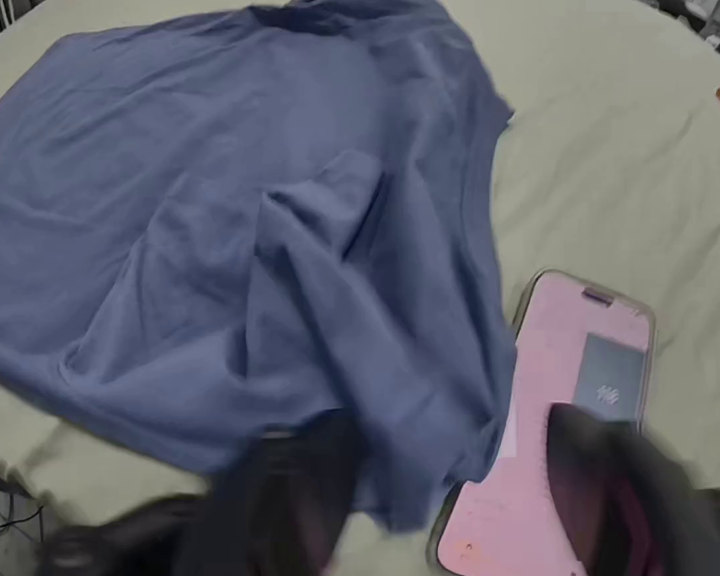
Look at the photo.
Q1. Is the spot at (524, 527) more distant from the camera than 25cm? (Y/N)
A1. N

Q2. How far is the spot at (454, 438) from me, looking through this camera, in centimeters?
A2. 15.1

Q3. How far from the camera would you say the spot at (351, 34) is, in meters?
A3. 0.344

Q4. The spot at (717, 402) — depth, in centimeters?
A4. 14.6

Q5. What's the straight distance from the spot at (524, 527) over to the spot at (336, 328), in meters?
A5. 0.122

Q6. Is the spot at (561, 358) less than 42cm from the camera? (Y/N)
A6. Y

